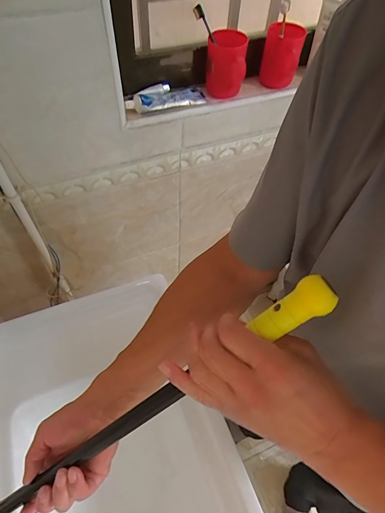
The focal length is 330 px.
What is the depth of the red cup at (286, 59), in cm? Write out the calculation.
Opposite edges: (290, 22), (272, 89)
Actual size ≈ 15.6 cm
Apparent size = sqrt((290 - 272)^2 + (89 - 22)^2) = 69 px
Distance = focal length * actual size / apparent size = 330 * 15.6 / 69 = 74.6 cm
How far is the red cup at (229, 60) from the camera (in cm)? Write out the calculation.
Opposite edges: (229, 28), (224, 99)
Actual size ≈ 15.8 cm
Apparent size = sqrt((229 - 224)^2 + (99 - 28)^2) = 71 px
Distance = focal length * actual size / apparent size = 330 * 15.8 / 71 = 73.4 cm
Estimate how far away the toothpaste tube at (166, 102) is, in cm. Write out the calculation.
Opposite edges: (125, 105), (204, 94)
Actual size ≈ 17.6 cm
Apparent size = sqrt((204 - 125)^2 + (105 - 94)^2) = 80 px
Distance = focal length * actual size / apparent size = 330 * 17.6 / 80 = 72.6 cm
